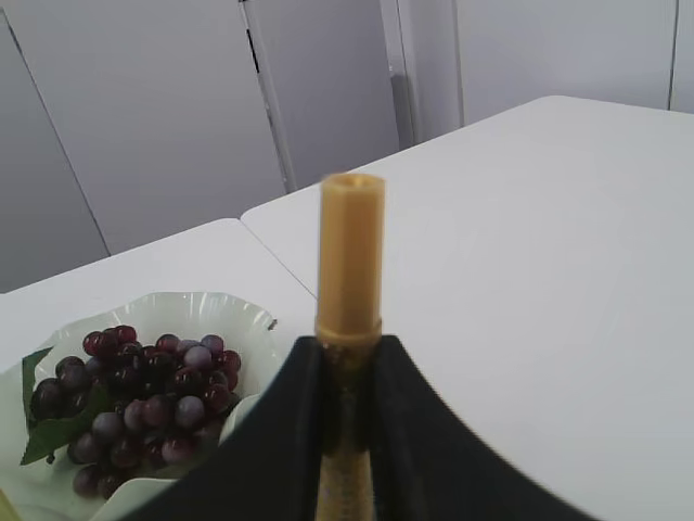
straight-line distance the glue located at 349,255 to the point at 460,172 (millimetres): 653
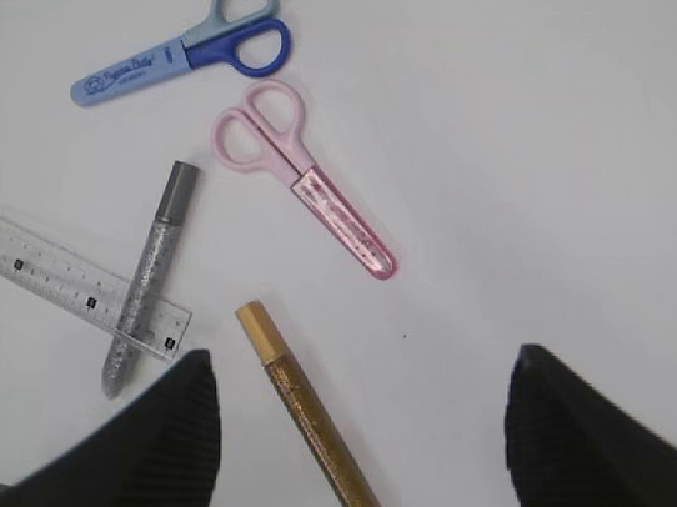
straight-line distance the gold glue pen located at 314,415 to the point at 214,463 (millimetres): 199
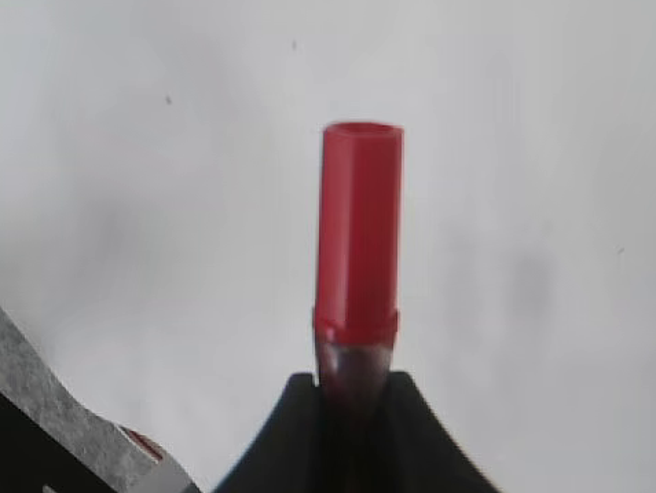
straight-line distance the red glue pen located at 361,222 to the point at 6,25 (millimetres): 294
